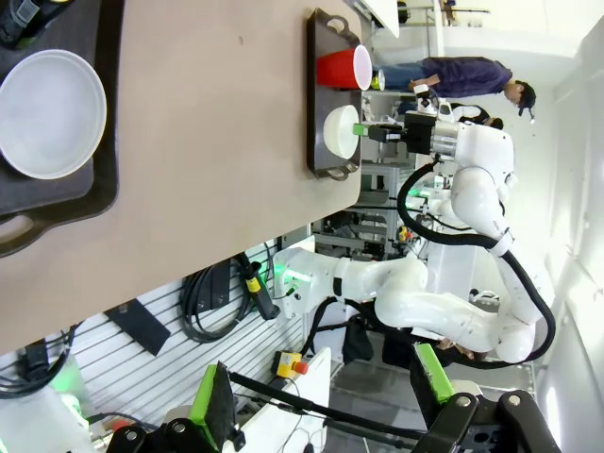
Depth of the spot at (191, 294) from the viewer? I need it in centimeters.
The camera is 64.8 centimeters from the spot at (191, 294).
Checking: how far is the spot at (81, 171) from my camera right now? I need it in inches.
Depth: 12.6 inches.
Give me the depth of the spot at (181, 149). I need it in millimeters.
Close to 471 millimeters.
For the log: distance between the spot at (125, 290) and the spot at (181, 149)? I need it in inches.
About 8.4 inches apart.
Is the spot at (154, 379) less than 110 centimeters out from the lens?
Yep
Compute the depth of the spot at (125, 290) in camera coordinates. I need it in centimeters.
It's 40.5 centimeters away.
